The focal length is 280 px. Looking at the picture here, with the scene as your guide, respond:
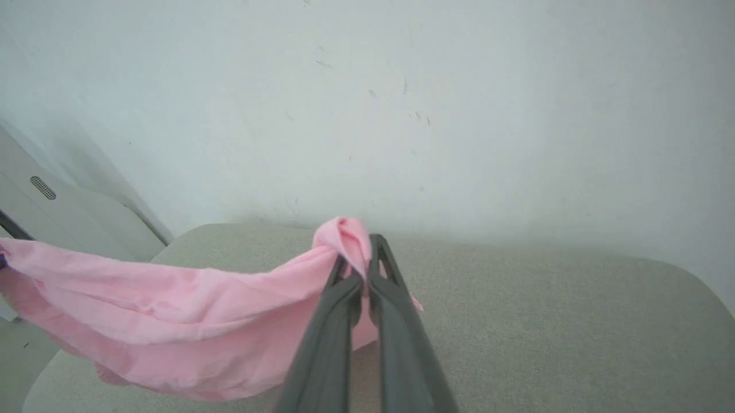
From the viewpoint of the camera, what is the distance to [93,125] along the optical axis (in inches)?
34.21

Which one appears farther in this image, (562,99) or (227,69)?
(227,69)

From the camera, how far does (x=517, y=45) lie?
381mm

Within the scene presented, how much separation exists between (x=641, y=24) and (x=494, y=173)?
0.277 m

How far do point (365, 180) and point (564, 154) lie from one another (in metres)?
0.379

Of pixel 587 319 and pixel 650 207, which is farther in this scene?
pixel 650 207

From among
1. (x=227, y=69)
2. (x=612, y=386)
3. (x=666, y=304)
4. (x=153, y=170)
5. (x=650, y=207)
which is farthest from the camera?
(x=153, y=170)

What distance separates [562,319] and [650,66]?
347mm

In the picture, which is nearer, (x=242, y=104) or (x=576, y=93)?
(x=576, y=93)

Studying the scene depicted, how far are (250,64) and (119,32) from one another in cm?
34.6

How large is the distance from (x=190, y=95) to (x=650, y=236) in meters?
0.995

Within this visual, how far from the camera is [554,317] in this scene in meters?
0.356

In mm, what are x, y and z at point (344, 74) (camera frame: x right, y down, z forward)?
(-38, -228, 492)

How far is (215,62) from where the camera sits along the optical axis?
563 millimetres

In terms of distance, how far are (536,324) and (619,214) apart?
31.0 centimetres

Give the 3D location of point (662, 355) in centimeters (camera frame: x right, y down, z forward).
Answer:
(33.5, 17.1, 29.5)

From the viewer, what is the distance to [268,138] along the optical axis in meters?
0.653

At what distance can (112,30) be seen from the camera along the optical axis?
0.596 metres

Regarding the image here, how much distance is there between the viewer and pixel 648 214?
0.474m

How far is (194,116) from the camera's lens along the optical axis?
68.7 centimetres

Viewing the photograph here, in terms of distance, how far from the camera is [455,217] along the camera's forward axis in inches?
24.67

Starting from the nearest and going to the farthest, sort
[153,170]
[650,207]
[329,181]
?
[650,207] → [329,181] → [153,170]

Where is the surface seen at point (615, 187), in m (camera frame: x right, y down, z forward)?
(0.424, -0.028, 0.464)
